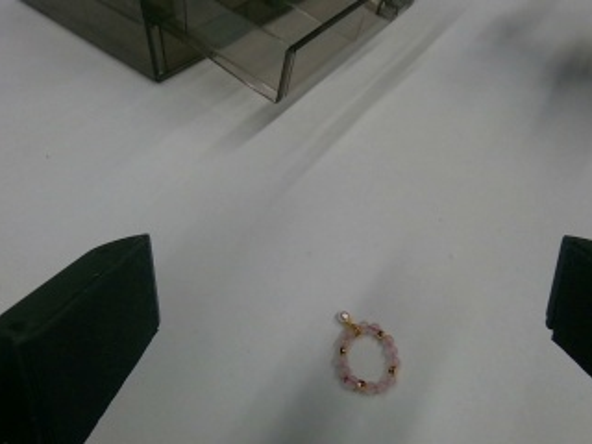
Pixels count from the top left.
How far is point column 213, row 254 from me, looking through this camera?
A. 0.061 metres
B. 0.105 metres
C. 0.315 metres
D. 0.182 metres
D
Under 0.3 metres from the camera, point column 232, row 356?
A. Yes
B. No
A
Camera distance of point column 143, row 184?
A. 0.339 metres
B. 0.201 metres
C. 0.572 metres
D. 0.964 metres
B
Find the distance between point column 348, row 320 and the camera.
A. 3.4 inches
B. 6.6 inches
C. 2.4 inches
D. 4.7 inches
B
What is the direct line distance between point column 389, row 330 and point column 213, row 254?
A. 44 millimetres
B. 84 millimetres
B
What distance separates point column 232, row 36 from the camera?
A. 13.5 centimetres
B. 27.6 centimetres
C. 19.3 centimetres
C
